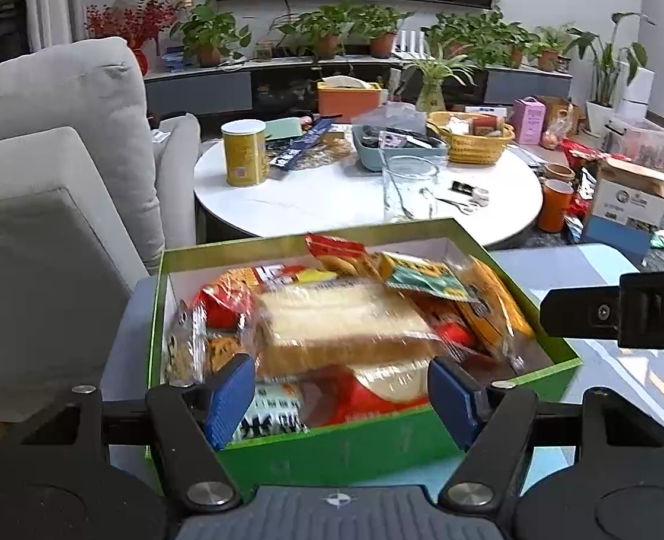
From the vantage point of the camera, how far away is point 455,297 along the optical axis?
300 mm

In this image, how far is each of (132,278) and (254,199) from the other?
1.126 ft

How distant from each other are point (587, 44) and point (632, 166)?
94.71 inches

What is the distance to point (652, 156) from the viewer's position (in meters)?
2.188

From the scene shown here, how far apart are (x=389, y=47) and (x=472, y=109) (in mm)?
565

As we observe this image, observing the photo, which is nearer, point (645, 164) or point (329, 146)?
point (329, 146)

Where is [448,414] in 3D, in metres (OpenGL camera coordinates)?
(0.032, -0.039, -0.114)

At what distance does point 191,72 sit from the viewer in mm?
1982

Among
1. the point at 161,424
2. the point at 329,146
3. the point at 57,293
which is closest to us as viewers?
the point at 161,424

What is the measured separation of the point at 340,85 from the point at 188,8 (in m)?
1.343

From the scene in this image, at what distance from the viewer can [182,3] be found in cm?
187.3

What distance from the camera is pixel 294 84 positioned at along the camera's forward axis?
2.154 m

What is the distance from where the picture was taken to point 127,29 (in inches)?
72.07

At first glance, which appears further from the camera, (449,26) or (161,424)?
(449,26)

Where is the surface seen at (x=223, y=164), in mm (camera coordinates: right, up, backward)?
(-238, 231, -939)

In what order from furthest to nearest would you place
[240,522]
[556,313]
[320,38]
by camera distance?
[320,38], [556,313], [240,522]

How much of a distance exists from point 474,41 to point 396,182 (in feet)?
6.700

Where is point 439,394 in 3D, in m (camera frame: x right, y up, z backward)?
(0.031, -0.037, -0.124)

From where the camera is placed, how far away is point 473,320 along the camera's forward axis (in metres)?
0.305

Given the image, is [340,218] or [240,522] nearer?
[240,522]

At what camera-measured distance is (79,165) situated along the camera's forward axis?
1.129 feet

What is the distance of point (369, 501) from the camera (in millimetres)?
60

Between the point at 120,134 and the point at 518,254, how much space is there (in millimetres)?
465
